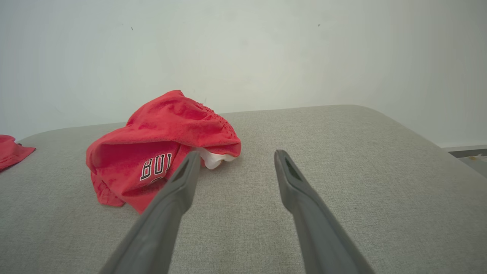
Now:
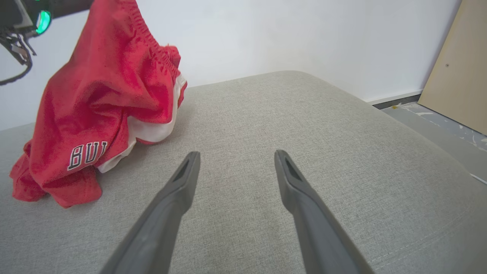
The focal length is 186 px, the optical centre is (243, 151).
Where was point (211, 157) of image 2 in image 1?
[276, 189]
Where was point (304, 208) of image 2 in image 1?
on the gripper
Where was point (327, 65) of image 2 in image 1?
[396, 103]
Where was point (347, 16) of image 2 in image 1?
[426, 56]
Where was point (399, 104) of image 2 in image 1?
[479, 155]
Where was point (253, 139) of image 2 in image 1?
[321, 177]
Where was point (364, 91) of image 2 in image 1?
[438, 136]
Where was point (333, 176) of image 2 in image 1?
[417, 239]
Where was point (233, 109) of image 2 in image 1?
[299, 140]
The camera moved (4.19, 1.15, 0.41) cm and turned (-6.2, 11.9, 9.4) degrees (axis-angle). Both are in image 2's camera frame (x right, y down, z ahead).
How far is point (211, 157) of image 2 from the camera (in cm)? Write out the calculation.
Match in image 1: (276, 189)
Lens distortion: small
Without the rotation = (276, 189) rotated by (6.2, -11.9, -9.4) degrees = (241, 165)
Disparity in x = 241 - 211 = 30 px
Pixels from centre = 241 - 243 = -2 px
Depth = (focal length * move right - pixels from centre * move ahead) / disparity = (186 * 4.19 - (-2) * 0.41) / 30 = (779.34 - (-0.82)) / 30 = 780.16 / 30 = 26.0 cm
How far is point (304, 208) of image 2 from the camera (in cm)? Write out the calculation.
Match in image 1: it moves with the camera, so can't triangulate
Estimated depth ≈ 7.6 cm
